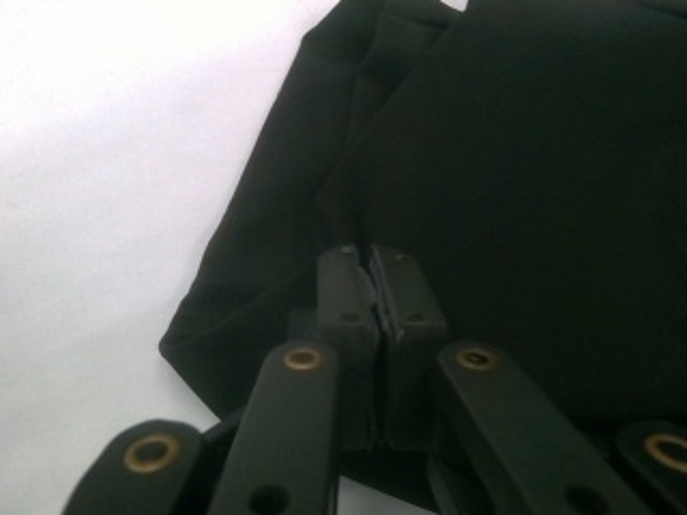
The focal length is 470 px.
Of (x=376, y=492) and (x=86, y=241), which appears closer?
(x=376, y=492)

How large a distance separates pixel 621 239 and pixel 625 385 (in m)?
0.044

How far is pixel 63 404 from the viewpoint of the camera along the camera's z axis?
0.328 feet

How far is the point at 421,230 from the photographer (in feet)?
0.396

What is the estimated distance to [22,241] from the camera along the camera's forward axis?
4.44 inches

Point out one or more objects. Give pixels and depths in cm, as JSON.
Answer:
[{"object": "dark cloth", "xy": [559, 162], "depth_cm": 14.3}]

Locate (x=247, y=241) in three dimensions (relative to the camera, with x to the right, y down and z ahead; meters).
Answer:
(-0.022, -0.004, 0.106)

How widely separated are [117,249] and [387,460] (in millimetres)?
82

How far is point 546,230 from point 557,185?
0.018 metres

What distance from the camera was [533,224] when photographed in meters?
0.129

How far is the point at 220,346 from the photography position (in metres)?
0.095

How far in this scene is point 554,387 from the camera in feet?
0.347

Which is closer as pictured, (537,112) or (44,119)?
(44,119)

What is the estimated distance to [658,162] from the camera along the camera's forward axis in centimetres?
14.9

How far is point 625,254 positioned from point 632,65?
3.06 inches

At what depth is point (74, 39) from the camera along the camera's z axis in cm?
13.9

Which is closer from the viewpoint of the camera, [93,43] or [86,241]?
[86,241]

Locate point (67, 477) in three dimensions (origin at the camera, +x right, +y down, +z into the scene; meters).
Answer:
(-0.058, 0.047, 0.095)
